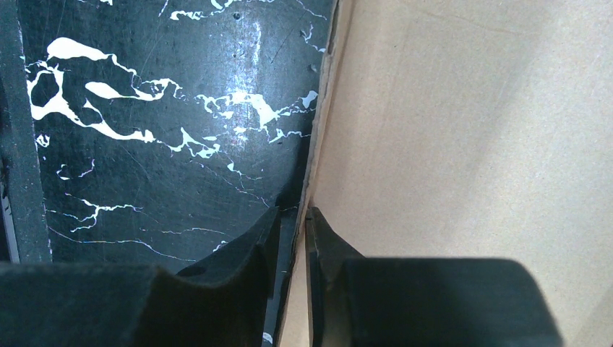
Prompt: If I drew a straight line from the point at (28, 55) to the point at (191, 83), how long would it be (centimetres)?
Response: 7.3

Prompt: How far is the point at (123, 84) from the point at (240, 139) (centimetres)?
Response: 5.6

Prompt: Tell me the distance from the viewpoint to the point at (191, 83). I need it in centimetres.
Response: 13.6

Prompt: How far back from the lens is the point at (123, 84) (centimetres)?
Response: 13.7

